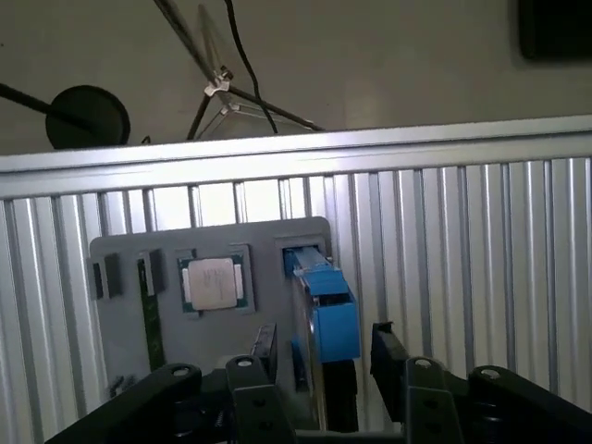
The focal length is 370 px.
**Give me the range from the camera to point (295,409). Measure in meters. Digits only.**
0.320

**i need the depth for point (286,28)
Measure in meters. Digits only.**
1.120

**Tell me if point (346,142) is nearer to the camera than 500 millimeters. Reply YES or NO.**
YES

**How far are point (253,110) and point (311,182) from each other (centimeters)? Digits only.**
80.7

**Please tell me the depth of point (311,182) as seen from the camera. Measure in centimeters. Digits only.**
32.6

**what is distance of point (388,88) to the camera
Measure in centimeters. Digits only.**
113.5

